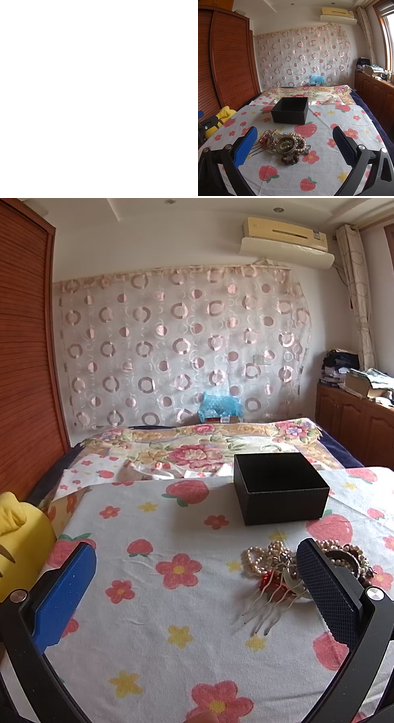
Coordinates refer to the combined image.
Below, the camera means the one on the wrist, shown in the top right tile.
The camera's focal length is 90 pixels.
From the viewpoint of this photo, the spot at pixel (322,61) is 2.0 m away.
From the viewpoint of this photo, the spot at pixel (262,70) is 2.3 m away.
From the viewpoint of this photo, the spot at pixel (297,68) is 2.1 m away.
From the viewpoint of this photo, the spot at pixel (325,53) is 1.9 m away.
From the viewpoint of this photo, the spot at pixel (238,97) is 1.0 m away.
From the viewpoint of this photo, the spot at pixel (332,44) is 1.7 m away.
